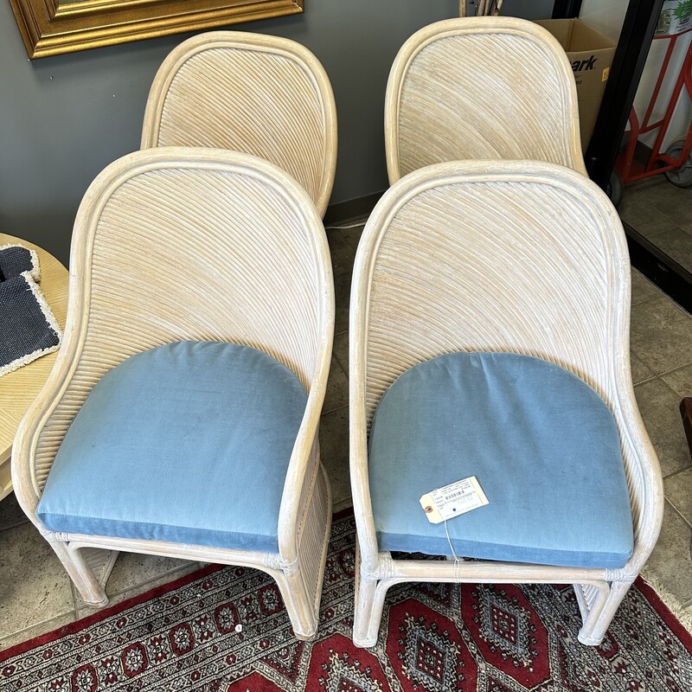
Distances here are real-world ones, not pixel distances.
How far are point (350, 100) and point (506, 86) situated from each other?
25.6 inches

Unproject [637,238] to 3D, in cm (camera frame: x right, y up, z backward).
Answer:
(104, 39, -224)

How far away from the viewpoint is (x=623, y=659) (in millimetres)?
1310

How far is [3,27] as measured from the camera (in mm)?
1584

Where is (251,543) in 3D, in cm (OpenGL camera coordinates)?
(-17, -35, -111)

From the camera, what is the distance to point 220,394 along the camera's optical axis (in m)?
1.28

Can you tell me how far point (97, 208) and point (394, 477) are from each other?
783 mm

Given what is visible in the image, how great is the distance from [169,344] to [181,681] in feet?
2.32

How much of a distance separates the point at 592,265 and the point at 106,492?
1.00 m

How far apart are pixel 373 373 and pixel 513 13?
165 centimetres

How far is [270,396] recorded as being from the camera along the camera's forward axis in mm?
1266

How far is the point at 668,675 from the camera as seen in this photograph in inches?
50.7

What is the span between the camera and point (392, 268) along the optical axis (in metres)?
1.22

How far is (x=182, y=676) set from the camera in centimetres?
130

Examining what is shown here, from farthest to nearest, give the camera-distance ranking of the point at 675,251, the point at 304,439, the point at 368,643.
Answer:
the point at 675,251, the point at 368,643, the point at 304,439

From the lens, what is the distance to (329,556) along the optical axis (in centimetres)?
148

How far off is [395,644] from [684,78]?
6.26 ft

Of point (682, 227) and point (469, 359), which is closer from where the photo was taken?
point (469, 359)

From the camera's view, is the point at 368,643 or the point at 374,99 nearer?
the point at 368,643

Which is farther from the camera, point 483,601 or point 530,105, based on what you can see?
point 530,105

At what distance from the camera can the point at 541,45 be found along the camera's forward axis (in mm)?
1619

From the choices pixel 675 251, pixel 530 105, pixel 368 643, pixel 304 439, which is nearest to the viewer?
pixel 304 439

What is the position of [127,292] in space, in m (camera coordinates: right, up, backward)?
(-0.46, 0.11, -1.33)
